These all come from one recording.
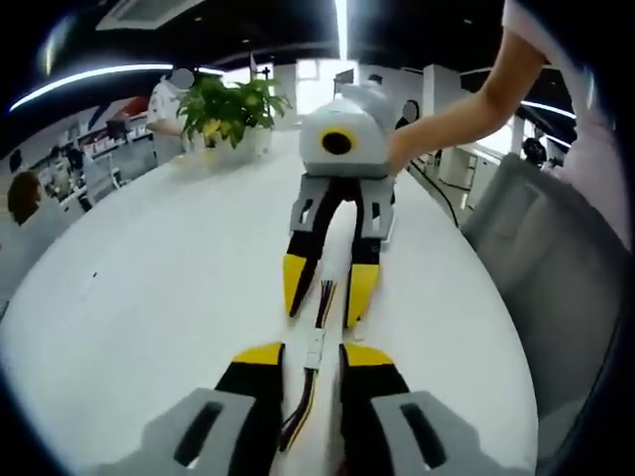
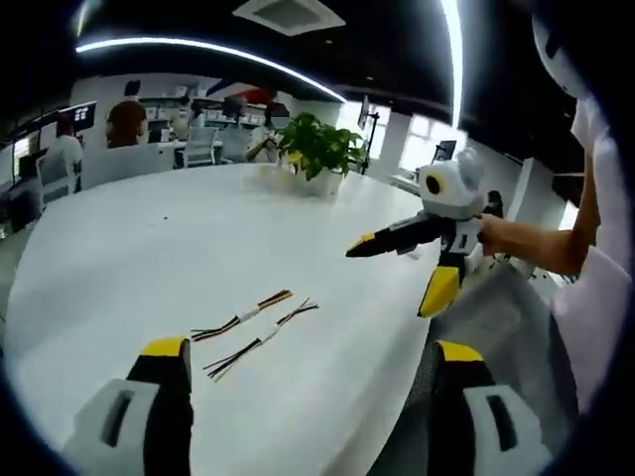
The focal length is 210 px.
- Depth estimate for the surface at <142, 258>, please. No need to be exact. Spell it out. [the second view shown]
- Twenty-eight centimetres
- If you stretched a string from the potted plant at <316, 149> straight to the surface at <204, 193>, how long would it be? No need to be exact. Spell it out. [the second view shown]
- Forty-three centimetres
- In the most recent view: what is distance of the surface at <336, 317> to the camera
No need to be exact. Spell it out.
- Twenty-nine centimetres
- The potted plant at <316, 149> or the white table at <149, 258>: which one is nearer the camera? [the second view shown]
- The white table
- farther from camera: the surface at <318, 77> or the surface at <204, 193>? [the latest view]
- The surface at <318, 77>
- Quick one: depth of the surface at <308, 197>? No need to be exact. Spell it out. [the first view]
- Nineteen centimetres
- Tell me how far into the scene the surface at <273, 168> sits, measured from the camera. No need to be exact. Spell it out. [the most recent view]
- Eighty-six centimetres
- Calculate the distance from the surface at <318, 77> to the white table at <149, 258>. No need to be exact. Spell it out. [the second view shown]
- Six hundred twenty-eight centimetres
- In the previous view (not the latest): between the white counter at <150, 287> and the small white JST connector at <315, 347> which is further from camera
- The white counter
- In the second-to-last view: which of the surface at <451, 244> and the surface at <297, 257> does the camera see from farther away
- The surface at <451, 244>
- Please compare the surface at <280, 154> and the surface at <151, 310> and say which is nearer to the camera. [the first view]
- The surface at <151, 310>
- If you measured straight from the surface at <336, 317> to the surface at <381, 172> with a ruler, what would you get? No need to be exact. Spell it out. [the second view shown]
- Five hundred ninety-two centimetres
